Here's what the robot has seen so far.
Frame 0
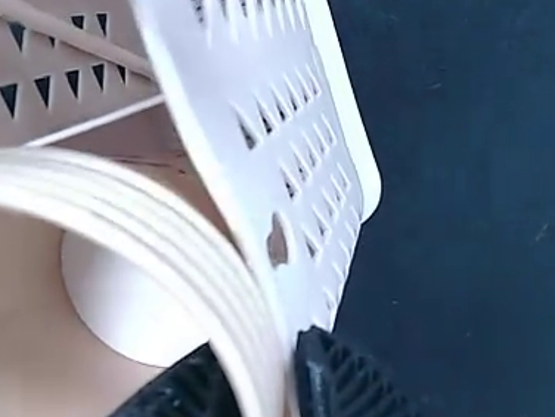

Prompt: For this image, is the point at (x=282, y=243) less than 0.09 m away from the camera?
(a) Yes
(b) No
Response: b

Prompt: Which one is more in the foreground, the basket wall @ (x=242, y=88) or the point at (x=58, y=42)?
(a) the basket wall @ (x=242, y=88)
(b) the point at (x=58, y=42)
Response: a

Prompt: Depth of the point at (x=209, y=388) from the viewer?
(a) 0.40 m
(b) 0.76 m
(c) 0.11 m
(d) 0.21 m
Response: c

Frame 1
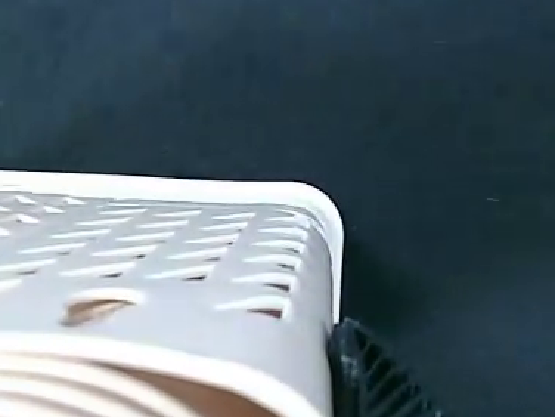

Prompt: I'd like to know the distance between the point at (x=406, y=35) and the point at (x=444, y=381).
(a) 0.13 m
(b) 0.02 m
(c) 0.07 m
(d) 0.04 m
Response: a

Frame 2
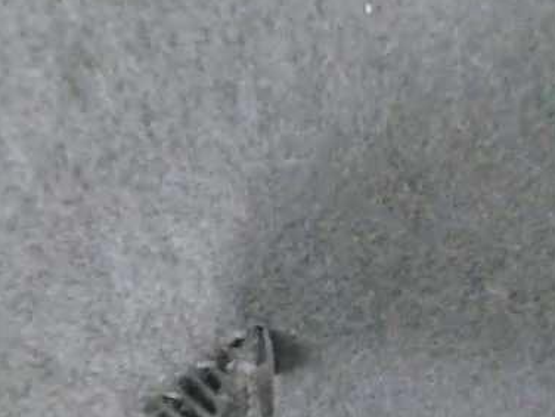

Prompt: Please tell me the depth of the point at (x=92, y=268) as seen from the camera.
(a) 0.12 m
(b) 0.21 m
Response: a

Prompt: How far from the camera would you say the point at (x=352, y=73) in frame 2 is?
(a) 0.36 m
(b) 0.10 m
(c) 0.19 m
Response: b

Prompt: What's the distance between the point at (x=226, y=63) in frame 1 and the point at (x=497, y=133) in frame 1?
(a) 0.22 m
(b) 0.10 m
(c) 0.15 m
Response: b

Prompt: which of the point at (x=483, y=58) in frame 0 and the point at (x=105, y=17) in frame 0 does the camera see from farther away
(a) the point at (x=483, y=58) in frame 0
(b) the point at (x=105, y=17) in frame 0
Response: a

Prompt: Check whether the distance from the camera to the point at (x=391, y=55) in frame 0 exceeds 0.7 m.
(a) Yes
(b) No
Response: b

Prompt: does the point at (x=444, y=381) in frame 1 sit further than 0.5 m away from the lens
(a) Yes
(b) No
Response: b

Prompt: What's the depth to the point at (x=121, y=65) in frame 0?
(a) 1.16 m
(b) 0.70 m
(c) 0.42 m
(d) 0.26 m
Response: d

